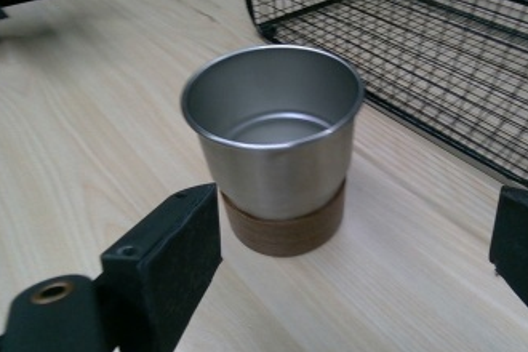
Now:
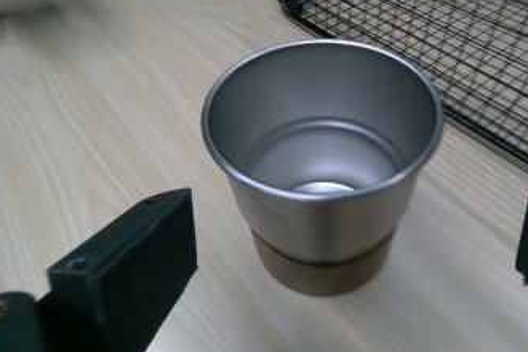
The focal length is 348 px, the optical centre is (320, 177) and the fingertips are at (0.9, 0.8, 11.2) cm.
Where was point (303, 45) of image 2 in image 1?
[262, 50]
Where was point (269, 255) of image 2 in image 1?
[238, 218]
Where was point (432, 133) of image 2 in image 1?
[356, 99]
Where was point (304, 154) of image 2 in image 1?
[269, 141]
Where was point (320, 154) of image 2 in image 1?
[280, 139]
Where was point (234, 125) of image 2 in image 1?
[208, 110]
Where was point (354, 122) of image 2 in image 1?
[306, 113]
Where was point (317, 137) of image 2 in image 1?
[279, 127]
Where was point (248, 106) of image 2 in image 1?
[221, 97]
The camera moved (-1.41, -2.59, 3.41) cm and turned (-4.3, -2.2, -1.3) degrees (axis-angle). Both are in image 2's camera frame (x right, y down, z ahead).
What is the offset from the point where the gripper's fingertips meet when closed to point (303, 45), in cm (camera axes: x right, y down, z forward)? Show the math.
In image 1: (262, 50)
Lens distortion: small
Corrected for the turn = (262, 50) rotated by (4.3, 2.2, 1.3) degrees = (277, 19)
Disparity in x = 277 - 303 = -26 px
Pixels from centre = 277 - 320 = -43 px
Depth = (focal length * move right - pixels from centre * move ahead) / disparity = (348 * (-1.41) - (-43) * 3.41) / (-26) = (-490.68 - (-146.63)) / (-26) = -344.05 / (-26) = 13.2 cm
Right of the camera = (x - centre x) * depth / focal length = (303 - 320) * 13.2 / 348 = -0.6 cm
Down from the camera = (y - centre y) * depth / focal length = (45 - 177) * 13.2 / 348 = -5.0 cm
From the fingertips = (right, down, depth) - fingertips = (-0.6, -5.0, 13.2) - (0.9, 0.8, 11.2) = (-1.5, -5.8, 2.0) cm
Between the fingers? no
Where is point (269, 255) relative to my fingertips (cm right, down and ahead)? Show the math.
In image 1: (238, 218)
Lens distortion: small
Corrected for the turn = (238, 218) rotated by (4.3, 2.2, 1.3) degrees = (252, 190)
Disparity in y = 190 - 255 = -65 px
Pixels from centre = 190 - 177 = 13 px
Depth = (focal length * move down - pixels from centre * move ahead) / disparity = (348 * (-2.59) - 13 * 3.41) / (-65) = (-901.32 - 44.33) / (-65) = -945.65 / (-65) = 14.5 cm
Right of the camera = (x - centre x) * depth / focal length = (269 - 320) * 14.5 / 348 = -2.1 cm
Down from the camera = (y - centre y) * depth / focal length = (255 - 177) * 14.5 / 348 = 3.2 cm
From the fingertips = (right, down, depth) - fingertips = (-2.1, 3.2, 14.5) - (0.9, 0.8, 11.2) = (-3.0, 2.4, 3.3) cm
Between the fingers? no
